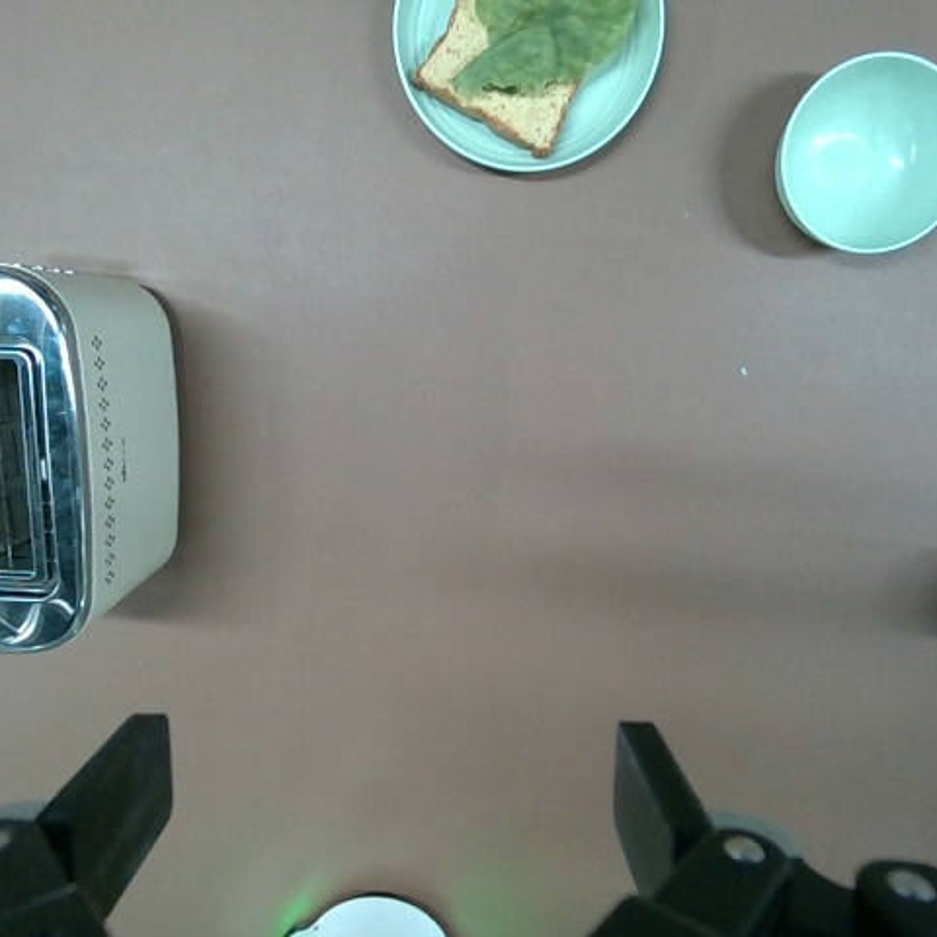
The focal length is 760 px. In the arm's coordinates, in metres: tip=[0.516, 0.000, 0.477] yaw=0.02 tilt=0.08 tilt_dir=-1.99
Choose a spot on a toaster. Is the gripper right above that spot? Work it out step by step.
Toaster: at (47, 362)
Where the gripper would land: (448, 461)
Offset right in the picture ≈ -0.236 m
Offset up in the picture ≈ 0.090 m
Picture right, in the arm's axes = (cos(yaw), sin(yaw)) = (cos(0.02), sin(0.02)) = (1.000, 0.020)
Picture up, in the arm's axes = (-sin(yaw), cos(yaw)) = (-0.020, 1.000)
Move = offset right × picture right + offset up × picture up = -0.236 × (1.000, 0.020) + 0.090 × (-0.020, 1.000) = (-0.238, 0.085) m
Goal = tip + move = (0.516, 0.000) + (-0.238, 0.085) = (0.278, 0.085) m
Length of the move = √((-0.238)² + 0.085²) = 0.253 m
Lined up (within 0.02 m)? 0.253 ≥ 0.02, so no
